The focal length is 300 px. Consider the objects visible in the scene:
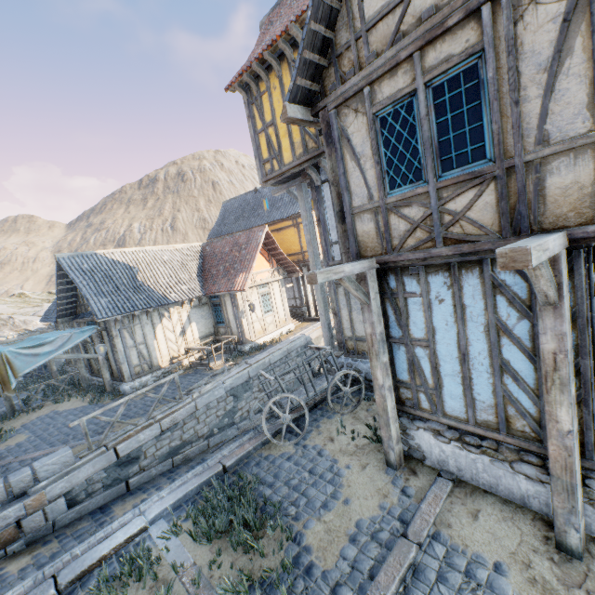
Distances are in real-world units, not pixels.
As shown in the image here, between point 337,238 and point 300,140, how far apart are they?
2883 millimetres

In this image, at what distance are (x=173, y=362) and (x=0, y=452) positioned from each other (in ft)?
21.3

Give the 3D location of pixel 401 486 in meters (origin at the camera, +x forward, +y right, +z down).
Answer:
(5.38, 1.88, 3.42)

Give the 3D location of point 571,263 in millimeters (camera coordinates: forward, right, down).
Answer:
(3568, 3284, -407)

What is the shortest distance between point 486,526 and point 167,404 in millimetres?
9783

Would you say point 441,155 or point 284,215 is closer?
point 441,155

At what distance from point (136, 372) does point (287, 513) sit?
1082 centimetres

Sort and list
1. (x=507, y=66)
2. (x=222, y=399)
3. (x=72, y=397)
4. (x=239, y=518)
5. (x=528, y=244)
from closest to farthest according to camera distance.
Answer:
(x=528, y=244) → (x=507, y=66) → (x=239, y=518) → (x=222, y=399) → (x=72, y=397)

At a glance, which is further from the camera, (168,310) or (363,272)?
(168,310)

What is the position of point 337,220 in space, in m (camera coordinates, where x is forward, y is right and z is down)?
(5.92, 0.81, -1.53)

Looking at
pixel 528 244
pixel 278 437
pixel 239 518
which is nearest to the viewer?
pixel 528 244

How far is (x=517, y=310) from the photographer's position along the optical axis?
4.12 m

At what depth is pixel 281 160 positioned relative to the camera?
8.88 m

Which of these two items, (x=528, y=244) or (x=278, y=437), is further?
(x=278, y=437)

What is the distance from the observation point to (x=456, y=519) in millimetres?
4590

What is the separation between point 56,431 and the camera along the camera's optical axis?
10.4 meters

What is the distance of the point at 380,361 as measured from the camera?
5.47 m

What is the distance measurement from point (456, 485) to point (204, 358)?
12622 mm

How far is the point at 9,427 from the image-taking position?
1159 centimetres

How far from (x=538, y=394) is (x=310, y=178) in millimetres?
7729

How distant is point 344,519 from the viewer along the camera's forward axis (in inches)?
195

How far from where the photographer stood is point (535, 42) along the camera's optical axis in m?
3.27

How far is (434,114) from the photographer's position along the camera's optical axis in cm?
418
